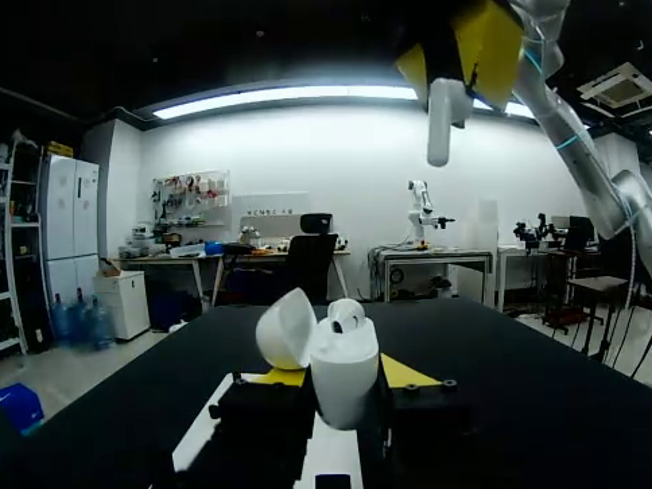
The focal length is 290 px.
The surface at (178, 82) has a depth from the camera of 2.80 metres.
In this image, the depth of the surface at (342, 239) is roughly 2.94 metres.
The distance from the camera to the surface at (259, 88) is 2.68 metres.
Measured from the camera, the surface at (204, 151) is 3.22 metres away.
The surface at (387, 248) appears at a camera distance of 2.69 metres.
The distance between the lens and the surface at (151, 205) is 3.26 metres.
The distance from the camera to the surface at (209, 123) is 3.23 metres.
